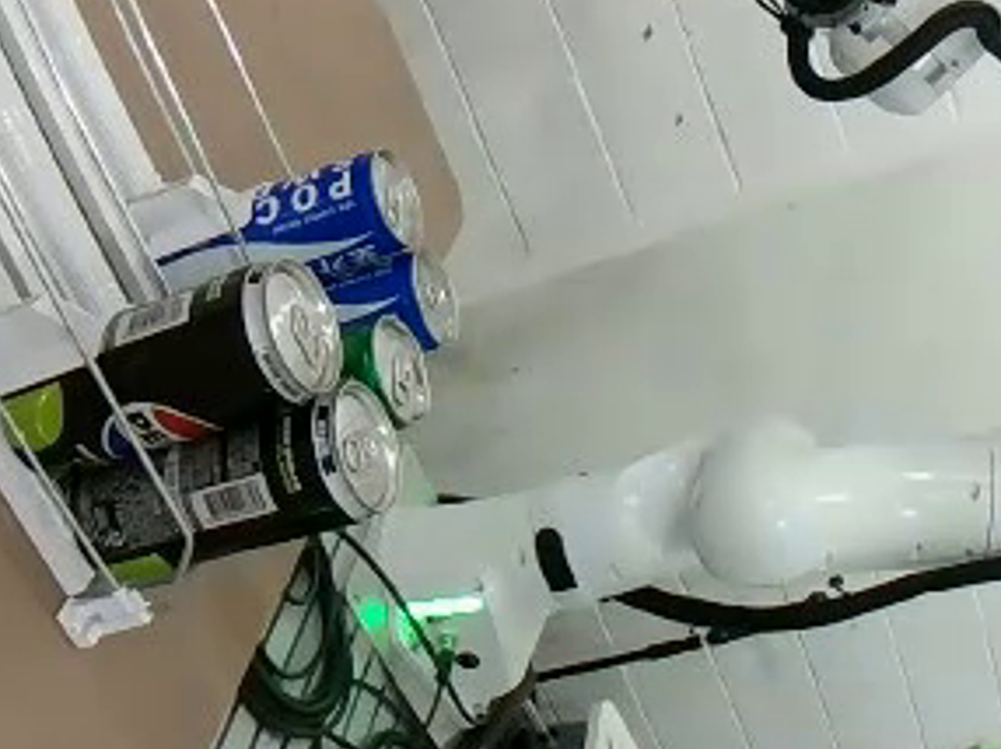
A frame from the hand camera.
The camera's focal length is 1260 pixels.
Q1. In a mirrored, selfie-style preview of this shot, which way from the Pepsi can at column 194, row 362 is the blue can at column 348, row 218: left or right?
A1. left

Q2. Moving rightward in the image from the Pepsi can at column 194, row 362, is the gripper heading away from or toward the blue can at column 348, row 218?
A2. toward

